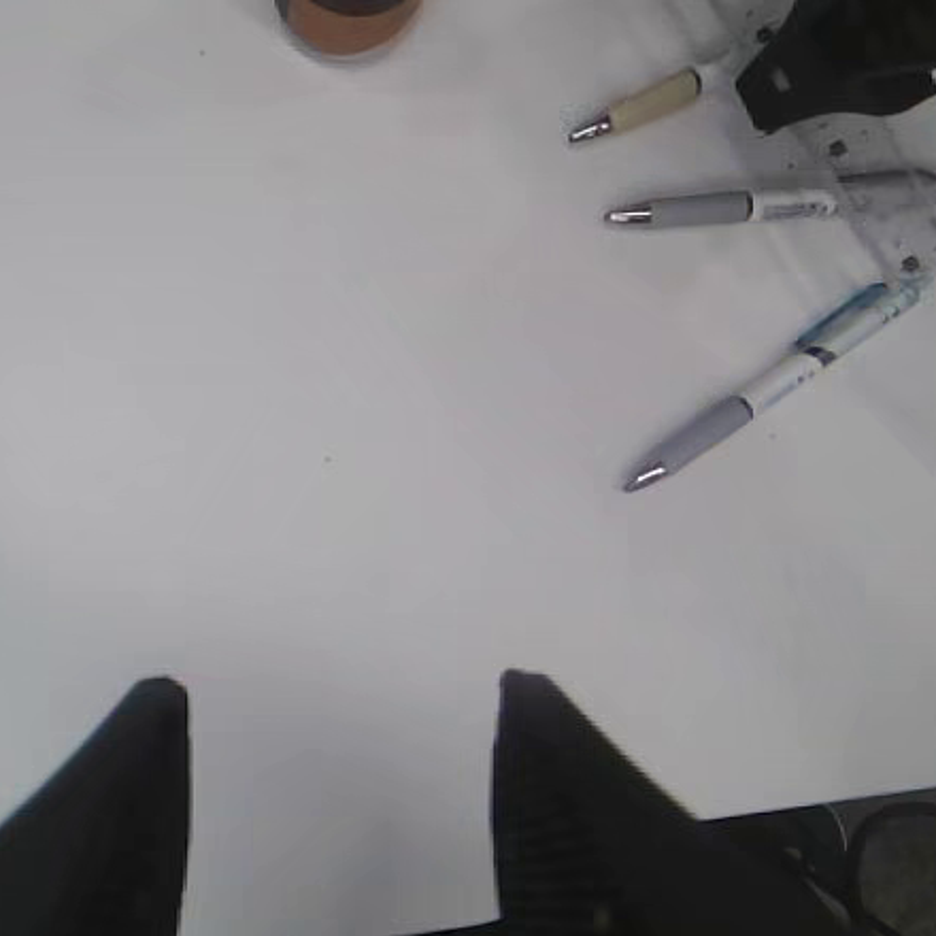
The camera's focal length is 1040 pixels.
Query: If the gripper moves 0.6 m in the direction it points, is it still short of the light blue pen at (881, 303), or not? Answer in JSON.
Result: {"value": false}
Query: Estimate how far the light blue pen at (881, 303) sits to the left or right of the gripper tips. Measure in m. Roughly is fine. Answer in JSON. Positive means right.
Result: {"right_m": 0.21}
